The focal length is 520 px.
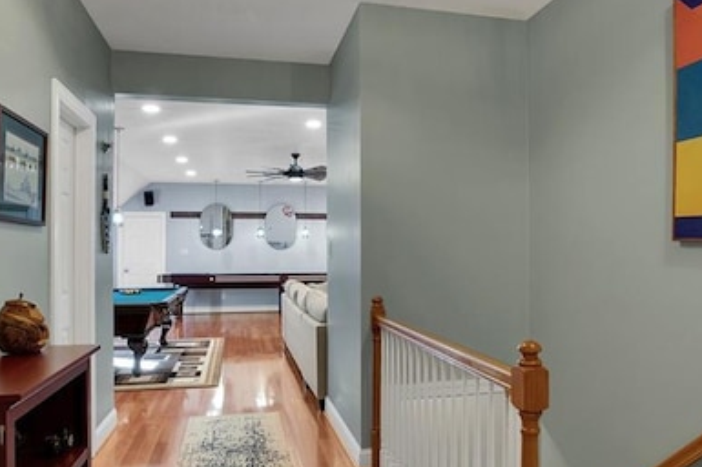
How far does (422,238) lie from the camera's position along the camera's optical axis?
3.21 metres

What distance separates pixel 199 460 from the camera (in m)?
3.16

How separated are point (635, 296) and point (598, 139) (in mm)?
851

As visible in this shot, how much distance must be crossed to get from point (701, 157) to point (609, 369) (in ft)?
3.68

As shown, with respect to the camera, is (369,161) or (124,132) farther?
(124,132)

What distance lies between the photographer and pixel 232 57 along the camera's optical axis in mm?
3993

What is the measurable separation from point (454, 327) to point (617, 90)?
1593 mm

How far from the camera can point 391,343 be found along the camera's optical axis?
111 inches

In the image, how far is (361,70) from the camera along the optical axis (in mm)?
3181

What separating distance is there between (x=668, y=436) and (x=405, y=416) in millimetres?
1165

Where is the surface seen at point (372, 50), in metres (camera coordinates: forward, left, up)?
(3.19, -0.14, 1.09)

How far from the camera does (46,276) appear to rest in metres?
2.56

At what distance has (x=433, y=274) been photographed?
3.22 meters

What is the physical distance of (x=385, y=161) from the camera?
3.18 m

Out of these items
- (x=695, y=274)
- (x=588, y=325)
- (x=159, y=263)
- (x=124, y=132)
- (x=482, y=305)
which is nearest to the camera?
(x=695, y=274)

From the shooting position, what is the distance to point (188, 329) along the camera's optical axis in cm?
851

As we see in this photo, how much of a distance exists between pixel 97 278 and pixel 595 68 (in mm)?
3252

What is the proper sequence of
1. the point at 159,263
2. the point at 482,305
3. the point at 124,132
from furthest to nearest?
the point at 159,263 → the point at 124,132 → the point at 482,305

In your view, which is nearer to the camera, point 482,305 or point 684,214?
point 684,214

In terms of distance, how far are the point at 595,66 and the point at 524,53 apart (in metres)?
0.71

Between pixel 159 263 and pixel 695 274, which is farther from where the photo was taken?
pixel 159 263

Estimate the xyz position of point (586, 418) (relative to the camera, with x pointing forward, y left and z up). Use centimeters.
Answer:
(274, -128, -101)

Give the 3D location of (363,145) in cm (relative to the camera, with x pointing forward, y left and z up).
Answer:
(316, -8, 52)
